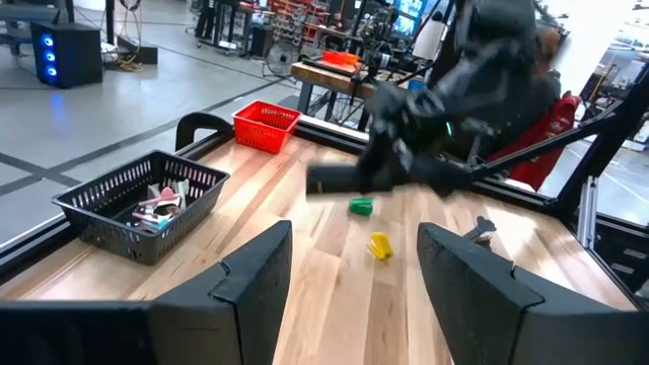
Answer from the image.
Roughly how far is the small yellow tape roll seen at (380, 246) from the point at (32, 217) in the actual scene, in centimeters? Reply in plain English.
Roughly 173.6 cm.

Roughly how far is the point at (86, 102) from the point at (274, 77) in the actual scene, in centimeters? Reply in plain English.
That's roughly 244.0 cm.

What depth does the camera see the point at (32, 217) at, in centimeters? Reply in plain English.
Estimated at 146.9 cm.

